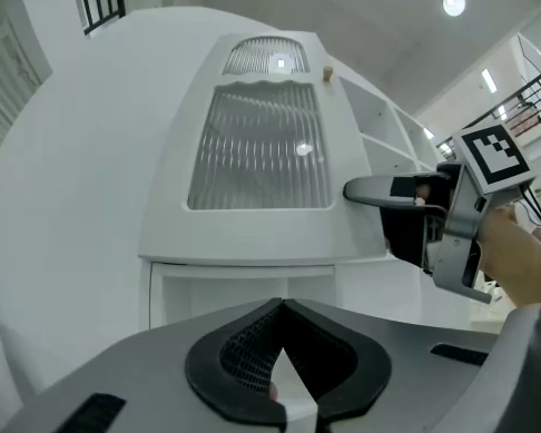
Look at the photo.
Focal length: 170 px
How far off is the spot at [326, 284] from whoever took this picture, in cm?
About 26.7 cm
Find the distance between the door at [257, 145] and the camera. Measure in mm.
About 217 mm
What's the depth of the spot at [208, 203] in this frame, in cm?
About 19.3 cm
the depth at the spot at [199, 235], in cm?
About 18.3 cm
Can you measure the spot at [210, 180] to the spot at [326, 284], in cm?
About 24.3 cm
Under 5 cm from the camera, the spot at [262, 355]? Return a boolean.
False
